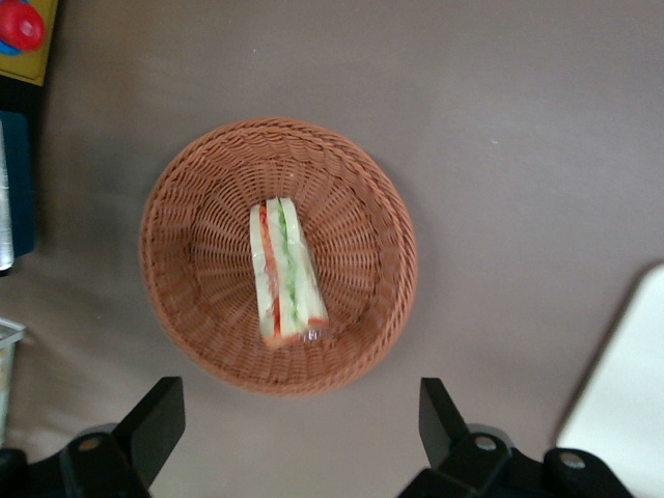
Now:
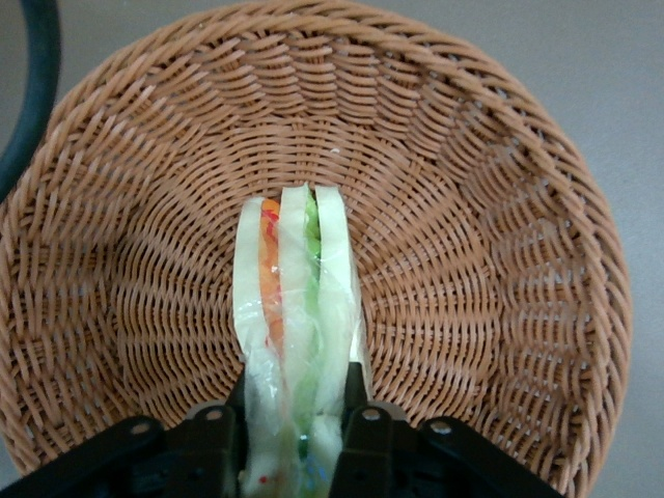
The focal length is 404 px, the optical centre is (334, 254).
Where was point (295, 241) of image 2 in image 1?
[274, 224]
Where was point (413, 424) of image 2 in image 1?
[339, 306]
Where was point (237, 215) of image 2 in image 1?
[247, 210]
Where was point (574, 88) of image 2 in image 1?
[411, 134]
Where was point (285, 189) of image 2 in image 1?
[268, 200]
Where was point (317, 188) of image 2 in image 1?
[281, 199]
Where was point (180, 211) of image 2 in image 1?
[220, 208]
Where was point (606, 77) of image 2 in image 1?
[426, 127]
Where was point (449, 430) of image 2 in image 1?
on the gripper
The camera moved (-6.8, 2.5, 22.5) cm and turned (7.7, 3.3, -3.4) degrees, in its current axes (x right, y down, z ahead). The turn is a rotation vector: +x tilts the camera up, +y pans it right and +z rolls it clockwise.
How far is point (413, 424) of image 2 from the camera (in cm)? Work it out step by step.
Same point in image 1: (339, 306)
Lens distortion: small
Without the rotation = (339, 306) rotated by (-7.7, -3.3, 3.4) degrees = (311, 362)
Disparity in x = 311 - 413 = -102 px
Pixels from centre = 311 - 334 = -23 px
Depth = (focal length × move right - pixels from centre × move ahead) / disparity = (404 × (-6.8) - (-23) × 22.5) / (-102) = (-2747.2 - (-517.5)) / (-102) = -2229.7 / (-102) = 21.9 cm
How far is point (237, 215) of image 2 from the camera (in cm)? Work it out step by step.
Same point in image 1: (247, 210)
Lens distortion: small
Without the rotation = (247, 210) rotated by (-7.7, -3.3, 3.4) degrees = (224, 258)
Disparity in y = 258 - 215 = 43 px
Pixels from centre = 258 - 254 = 4 px
Depth = (focal length × move down - pixels from centre × move ahead) / disparity = (404 × 2.5 - 4 × 22.5) / 43 = (1010 - 90) / 43 = 920 / 43 = 21.4 cm
